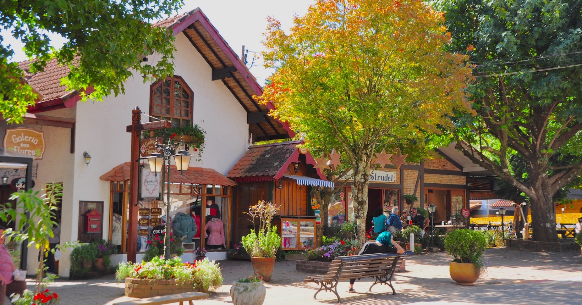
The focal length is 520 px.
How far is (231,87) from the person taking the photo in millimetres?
17172

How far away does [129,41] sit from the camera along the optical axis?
369 inches

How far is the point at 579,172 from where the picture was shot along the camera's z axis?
19469 mm

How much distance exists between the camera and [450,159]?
26344 millimetres

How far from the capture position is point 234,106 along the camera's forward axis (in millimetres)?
17391

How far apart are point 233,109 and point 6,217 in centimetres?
1268

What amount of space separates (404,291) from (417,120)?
4083mm

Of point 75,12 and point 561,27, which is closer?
point 75,12

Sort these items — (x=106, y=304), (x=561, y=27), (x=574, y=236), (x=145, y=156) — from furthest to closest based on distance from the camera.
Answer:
(x=574, y=236) > (x=561, y=27) > (x=145, y=156) > (x=106, y=304)

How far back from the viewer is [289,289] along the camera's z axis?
1093 centimetres

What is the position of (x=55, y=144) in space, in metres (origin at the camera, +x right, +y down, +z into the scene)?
(-6.21, -0.20, 13.71)

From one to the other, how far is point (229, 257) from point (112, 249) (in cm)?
410

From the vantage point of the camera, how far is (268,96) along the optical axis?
14.0m

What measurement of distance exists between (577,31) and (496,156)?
11.8 meters

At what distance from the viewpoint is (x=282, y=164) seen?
15.7 meters

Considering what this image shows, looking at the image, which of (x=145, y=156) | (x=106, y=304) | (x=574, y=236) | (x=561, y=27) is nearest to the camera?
(x=106, y=304)

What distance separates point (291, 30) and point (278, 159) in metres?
4.59

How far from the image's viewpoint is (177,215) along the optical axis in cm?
1511

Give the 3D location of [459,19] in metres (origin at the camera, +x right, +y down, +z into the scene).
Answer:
(5.87, -4.64, 18.14)

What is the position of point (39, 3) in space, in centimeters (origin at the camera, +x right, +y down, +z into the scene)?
(-389, -230, 803)

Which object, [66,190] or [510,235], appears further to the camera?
[510,235]

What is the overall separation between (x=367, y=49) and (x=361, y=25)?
1.97 ft

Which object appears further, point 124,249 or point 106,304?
point 124,249
